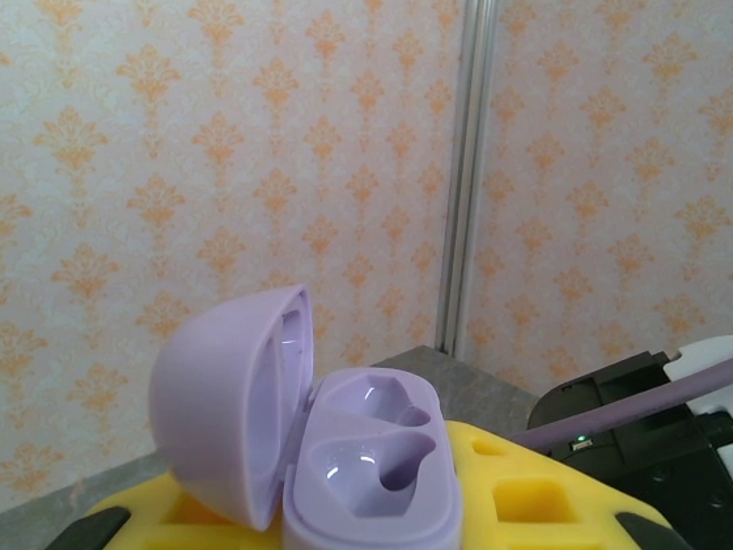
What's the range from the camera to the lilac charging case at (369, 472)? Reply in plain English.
It's 2.6in away.

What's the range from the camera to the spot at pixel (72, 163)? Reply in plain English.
It's 18.0in away.

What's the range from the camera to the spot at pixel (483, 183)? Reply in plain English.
It's 32.5in away.

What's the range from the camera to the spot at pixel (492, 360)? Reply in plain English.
It's 34.4in away.

